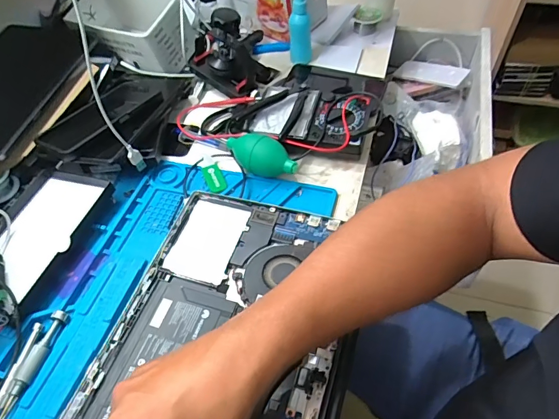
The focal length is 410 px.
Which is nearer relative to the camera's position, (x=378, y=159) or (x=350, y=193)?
(x=350, y=193)

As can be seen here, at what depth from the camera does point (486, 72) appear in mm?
687

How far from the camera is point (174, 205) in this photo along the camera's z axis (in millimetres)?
513

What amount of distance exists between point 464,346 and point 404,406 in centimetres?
11.0

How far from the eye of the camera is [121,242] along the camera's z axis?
1.569 feet

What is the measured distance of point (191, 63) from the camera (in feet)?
2.127

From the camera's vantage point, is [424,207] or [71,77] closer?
[424,207]

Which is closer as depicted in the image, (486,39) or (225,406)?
(225,406)

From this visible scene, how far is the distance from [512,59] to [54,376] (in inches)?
48.29

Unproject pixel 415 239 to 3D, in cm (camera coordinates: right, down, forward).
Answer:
(10.0, 2.3, 30.8)

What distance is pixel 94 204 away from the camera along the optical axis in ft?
1.644

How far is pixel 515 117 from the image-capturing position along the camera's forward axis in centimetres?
130.0

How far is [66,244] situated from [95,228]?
4.0cm

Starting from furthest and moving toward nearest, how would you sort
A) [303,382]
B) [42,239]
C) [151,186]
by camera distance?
[151,186] → [42,239] → [303,382]

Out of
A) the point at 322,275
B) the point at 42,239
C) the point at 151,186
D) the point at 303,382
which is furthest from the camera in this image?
the point at 151,186

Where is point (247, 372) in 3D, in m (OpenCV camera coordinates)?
(-0.021, 0.106, 0.263)

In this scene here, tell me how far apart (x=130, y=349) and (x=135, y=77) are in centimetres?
46.9

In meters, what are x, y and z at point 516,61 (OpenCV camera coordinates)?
(0.611, -0.381, 1.112)

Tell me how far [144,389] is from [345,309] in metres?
0.147

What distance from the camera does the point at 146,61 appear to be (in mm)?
659

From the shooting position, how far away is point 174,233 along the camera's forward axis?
0.468 metres

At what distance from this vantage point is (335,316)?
0.956 feet

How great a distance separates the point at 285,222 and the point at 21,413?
314mm
